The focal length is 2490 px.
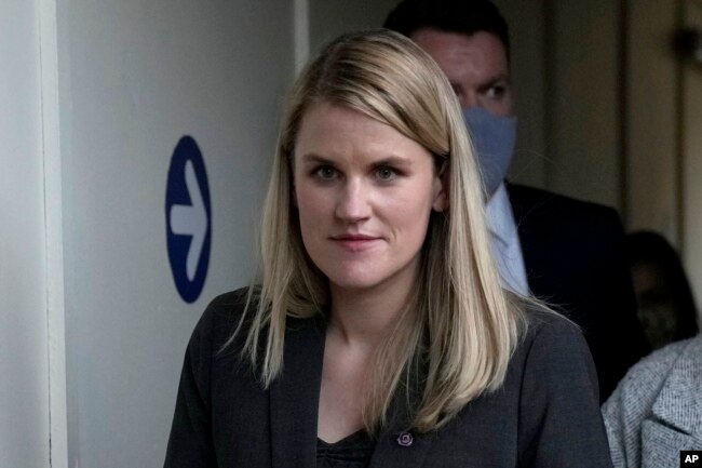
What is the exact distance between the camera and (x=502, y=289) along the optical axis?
3.82 metres

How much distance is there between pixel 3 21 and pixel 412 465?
1160mm

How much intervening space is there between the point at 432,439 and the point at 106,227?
1396 mm

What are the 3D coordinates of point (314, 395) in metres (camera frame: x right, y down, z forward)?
(-0.05, 0.24, 3.77)

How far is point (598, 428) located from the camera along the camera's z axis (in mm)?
3551

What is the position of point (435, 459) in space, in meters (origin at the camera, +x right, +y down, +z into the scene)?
(0.12, 0.32, 3.54)

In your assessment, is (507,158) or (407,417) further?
(507,158)

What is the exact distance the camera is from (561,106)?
1020 centimetres

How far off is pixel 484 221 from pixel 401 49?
0.32 m

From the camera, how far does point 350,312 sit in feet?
12.8

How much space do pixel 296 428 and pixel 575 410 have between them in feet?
1.43

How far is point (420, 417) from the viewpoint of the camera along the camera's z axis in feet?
11.7

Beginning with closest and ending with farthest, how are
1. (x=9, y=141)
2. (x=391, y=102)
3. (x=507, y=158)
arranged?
(x=391, y=102) < (x=9, y=141) < (x=507, y=158)

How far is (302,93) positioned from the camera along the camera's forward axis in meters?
3.78

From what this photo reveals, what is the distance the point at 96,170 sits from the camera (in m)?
4.71

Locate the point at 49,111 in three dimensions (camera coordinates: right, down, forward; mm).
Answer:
(-541, -219, 4461)

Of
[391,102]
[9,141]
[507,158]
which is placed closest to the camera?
[391,102]

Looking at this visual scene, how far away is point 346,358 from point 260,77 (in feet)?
8.67

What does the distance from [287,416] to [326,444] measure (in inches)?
4.2

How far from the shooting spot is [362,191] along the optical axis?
352 cm

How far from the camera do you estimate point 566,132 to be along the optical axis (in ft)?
33.6

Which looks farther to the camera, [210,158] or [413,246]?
[210,158]

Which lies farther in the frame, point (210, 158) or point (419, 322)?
point (210, 158)
